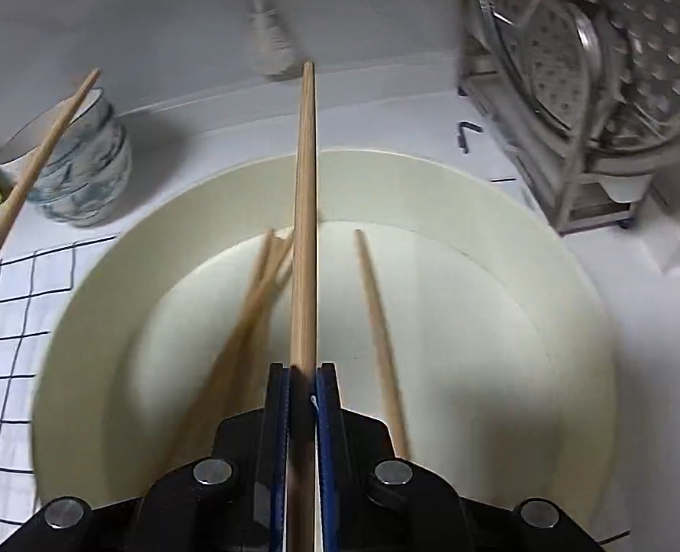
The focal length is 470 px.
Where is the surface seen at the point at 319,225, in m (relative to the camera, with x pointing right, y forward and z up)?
(-0.014, 0.325, 0.035)

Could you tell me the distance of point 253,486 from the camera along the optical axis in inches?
3.00

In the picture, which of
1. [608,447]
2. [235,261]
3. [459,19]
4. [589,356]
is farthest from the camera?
[459,19]

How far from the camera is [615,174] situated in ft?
0.810

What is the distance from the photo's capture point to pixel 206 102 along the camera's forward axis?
0.443 meters

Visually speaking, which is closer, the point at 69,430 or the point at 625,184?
the point at 69,430

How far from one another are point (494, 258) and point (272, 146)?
252 millimetres

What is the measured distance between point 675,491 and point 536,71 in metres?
0.303

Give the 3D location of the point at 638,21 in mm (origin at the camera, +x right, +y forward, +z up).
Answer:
(168, 191, 137)

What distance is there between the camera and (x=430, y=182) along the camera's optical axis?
281 millimetres

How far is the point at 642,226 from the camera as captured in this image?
31.4 cm

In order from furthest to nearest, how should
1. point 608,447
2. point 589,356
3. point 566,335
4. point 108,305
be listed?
point 108,305
point 566,335
point 589,356
point 608,447

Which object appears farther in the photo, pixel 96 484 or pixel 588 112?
pixel 588 112

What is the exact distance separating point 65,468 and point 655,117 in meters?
0.364

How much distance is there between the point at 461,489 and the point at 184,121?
0.424 metres

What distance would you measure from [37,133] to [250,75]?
0.733ft

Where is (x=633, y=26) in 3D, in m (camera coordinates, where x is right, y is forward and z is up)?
(0.166, 0.194, 0.136)

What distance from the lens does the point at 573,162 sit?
272 millimetres

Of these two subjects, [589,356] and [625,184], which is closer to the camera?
[589,356]

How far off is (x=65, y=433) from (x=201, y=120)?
1.146 ft

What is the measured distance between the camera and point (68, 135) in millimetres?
314

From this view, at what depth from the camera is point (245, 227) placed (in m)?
0.317

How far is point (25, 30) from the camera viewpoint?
0.341 m
